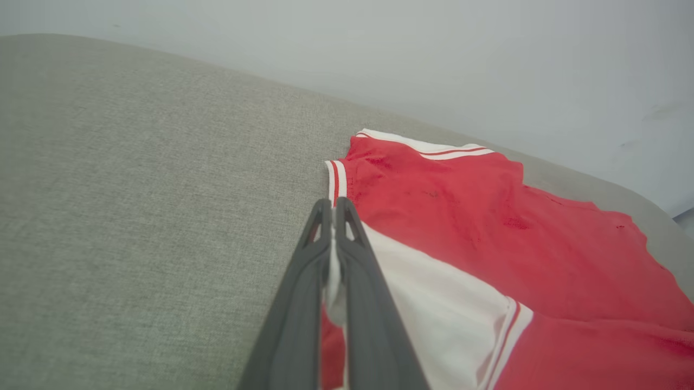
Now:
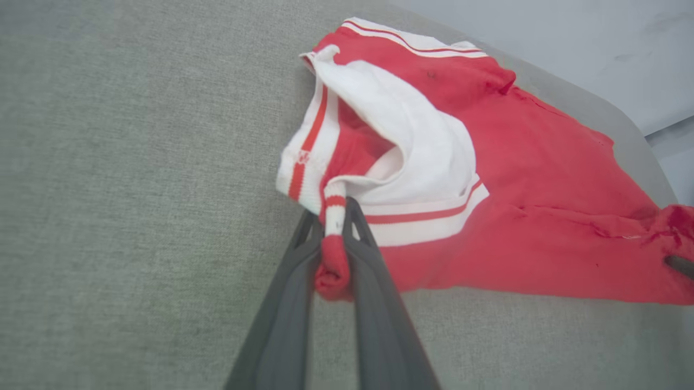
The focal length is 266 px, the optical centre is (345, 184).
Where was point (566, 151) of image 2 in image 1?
[596, 251]
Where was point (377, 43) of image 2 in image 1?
[384, 153]
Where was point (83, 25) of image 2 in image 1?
[112, 146]
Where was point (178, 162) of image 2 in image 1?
[174, 287]
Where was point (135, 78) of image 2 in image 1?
[149, 196]
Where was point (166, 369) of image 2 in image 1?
out of view
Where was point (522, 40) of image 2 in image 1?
[524, 134]
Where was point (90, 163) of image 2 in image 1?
[84, 288]
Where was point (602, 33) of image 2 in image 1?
[602, 124]
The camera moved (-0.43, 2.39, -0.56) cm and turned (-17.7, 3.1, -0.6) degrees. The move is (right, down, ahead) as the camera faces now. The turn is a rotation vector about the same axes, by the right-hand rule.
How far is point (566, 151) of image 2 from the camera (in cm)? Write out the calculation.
In image 1: (596, 251)
Lens distortion: too large to triangulate
Estimated depth: about 29.1 cm
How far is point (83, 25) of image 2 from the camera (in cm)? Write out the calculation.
In image 1: (112, 146)
Lens distortion: too large to triangulate
Estimated depth: about 17.7 cm
